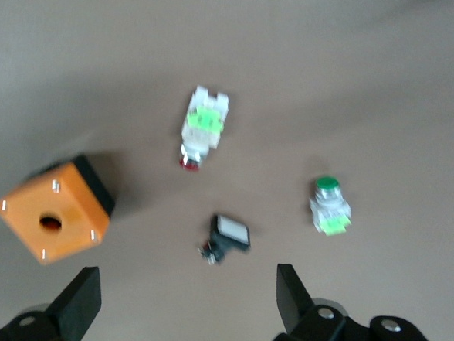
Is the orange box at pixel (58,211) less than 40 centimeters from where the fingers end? Yes
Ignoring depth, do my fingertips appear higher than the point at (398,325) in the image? Yes
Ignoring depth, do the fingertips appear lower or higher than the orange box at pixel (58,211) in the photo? Lower
